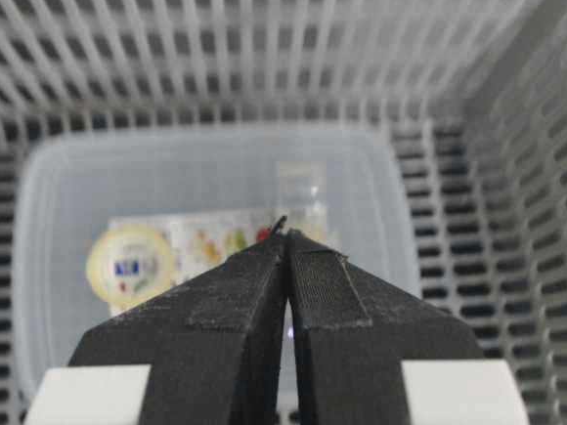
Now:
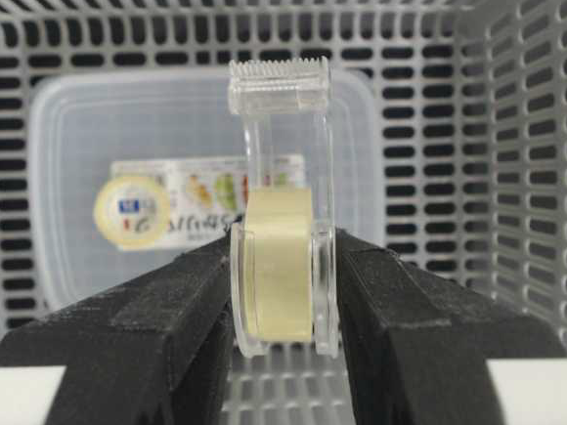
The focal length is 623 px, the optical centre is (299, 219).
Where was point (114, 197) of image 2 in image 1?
[110, 256]
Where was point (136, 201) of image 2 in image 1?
[135, 263]
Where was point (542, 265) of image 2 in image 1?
out of view
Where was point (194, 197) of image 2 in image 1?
[201, 256]
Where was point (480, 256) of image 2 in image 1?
[527, 343]
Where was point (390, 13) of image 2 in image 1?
[395, 101]
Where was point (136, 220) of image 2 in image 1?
[134, 282]
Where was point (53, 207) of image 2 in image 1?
[39, 272]
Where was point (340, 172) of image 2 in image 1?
[363, 225]
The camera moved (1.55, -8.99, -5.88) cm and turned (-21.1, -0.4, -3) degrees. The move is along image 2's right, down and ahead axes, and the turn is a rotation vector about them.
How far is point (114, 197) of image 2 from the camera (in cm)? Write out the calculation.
Match in image 1: (110, 256)
Lens distortion: small
With the camera's turn undone = (110, 256) rotated by (21.1, 0.4, 3) degrees = (110, 10)
Disparity in y = 10 - 197 = -187 px
Pixels from centre = 10 - 219 = -209 px
Depth = (focal length * move down - pixels from centre * move ahead) / disparity = (623 * (-8.99) - (-209) * (-5.88)) / (-187) = (-5600.77 - 1228.92) / (-187) = -6829.69 / (-187) = 36.5 cm
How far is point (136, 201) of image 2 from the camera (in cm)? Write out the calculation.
Match in image 1: (135, 263)
Lens distortion: small
With the camera's turn undone = (135, 263) rotated by (21.1, 0.4, 3) degrees = (136, 19)
Disparity in y = 19 - 201 = -182 px
Pixels from centre = 19 - 219 = -200 px
Depth = (focal length * move down - pixels from centre * move ahead) / disparity = (623 * (-8.99) - (-200) * (-5.88)) / (-182) = (-5600.77 - 1176) / (-182) = -6776.77 / (-182) = 37.2 cm
